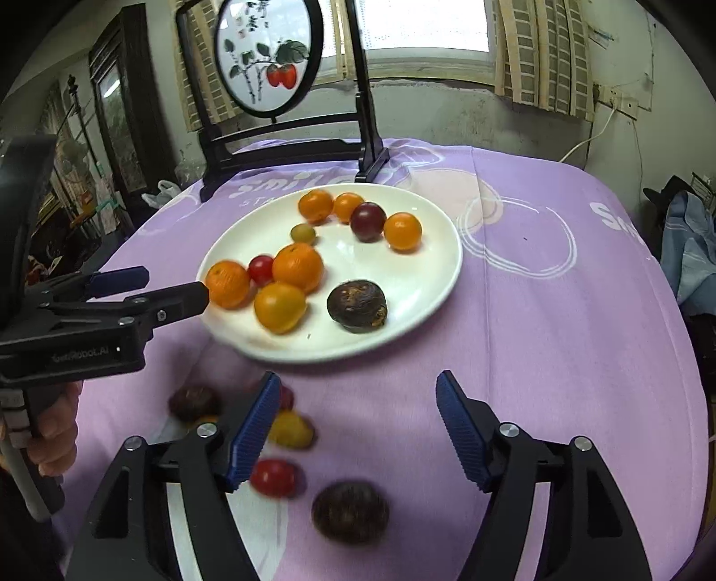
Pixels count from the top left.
Camera distance of the point at 214,273? Report lengths in millimeters. 219 millimeters
Camera distance of the point at 453,155? Report lengths in millimeters. 408 millimeters
Camera distance of the point at 266,213? Report lengths in millimeters. 320 millimeters
Camera distance of the point at 539,123? Report lengths in millimeters. 658 millimeters
Camera distance of the point at 476,134? Report lengths in millimeters. 801 millimeters
Camera distance of the point at 407,529? Report lengths in millimeters. 119 millimeters
is the point at 382,225 further away than 100 millimeters from cam yep
